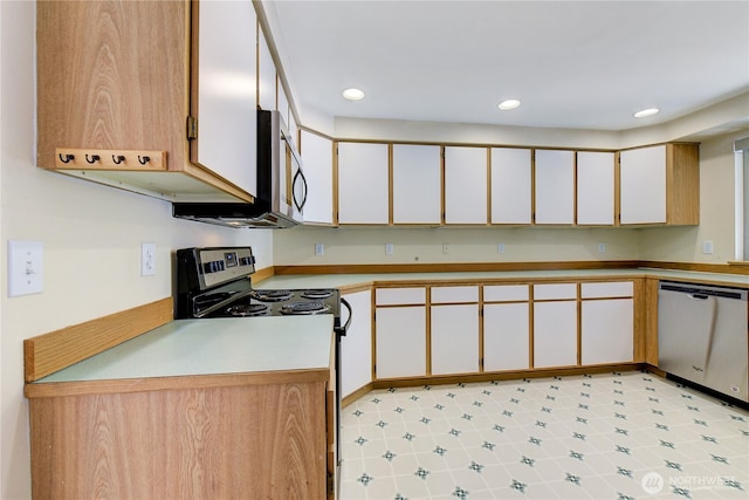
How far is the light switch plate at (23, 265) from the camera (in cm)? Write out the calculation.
Edges: (25, 241), (24, 295)
Physical span ≈ 11.5 cm
Span in the image = √((25 - 24)² + (295 - 241)²) = 54 px
Focal length ≈ 320 px
Distance from the camera = focal length × physical span / span in the image = 320 × 11.5 / 54 = 68.1 cm
